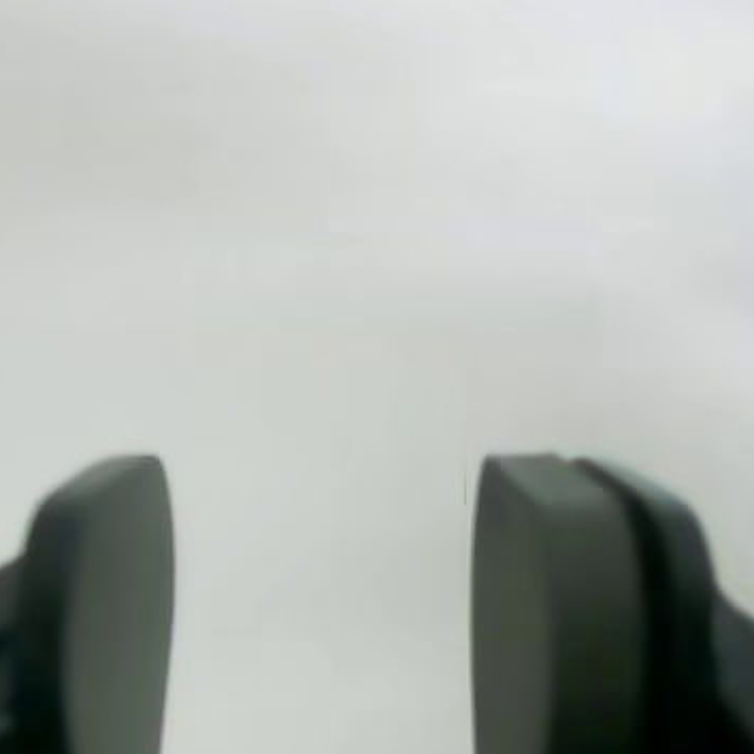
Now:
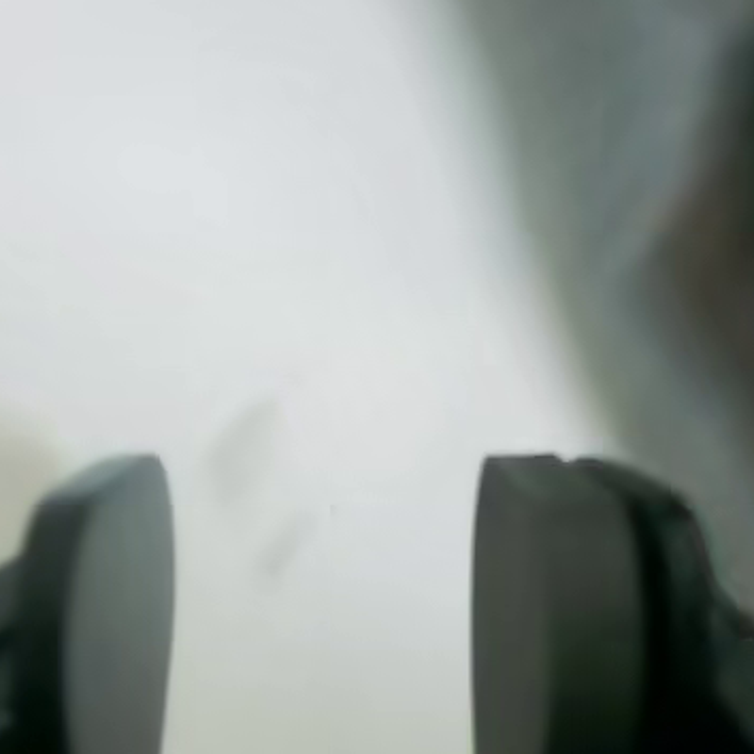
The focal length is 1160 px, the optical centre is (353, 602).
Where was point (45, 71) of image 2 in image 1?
out of view
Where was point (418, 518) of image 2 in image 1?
out of view
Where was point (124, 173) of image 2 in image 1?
out of view
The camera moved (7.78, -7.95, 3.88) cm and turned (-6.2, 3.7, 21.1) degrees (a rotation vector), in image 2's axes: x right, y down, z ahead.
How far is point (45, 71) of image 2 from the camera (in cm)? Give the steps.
Match in image 1: out of view, so can't triangulate
Estimated depth ≈ 18.5 cm
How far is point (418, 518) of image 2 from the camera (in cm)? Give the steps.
Match in image 1: out of view, so can't triangulate
Estimated depth ≈ 19.7 cm
